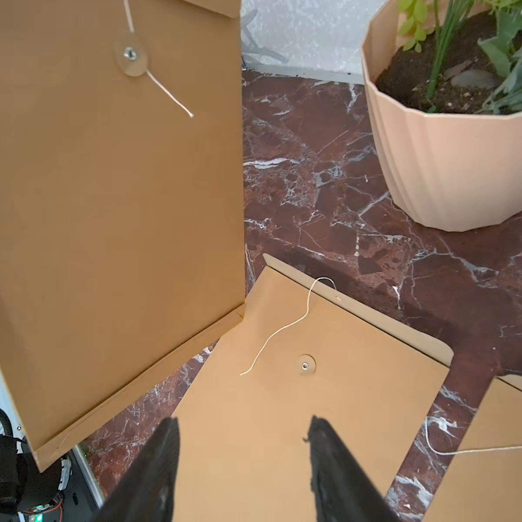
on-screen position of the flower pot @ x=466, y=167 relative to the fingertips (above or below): above
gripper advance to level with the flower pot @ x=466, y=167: 184mm
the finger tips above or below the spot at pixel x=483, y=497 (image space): above
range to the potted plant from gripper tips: 296mm
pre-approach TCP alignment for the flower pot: 181mm right and 46mm up
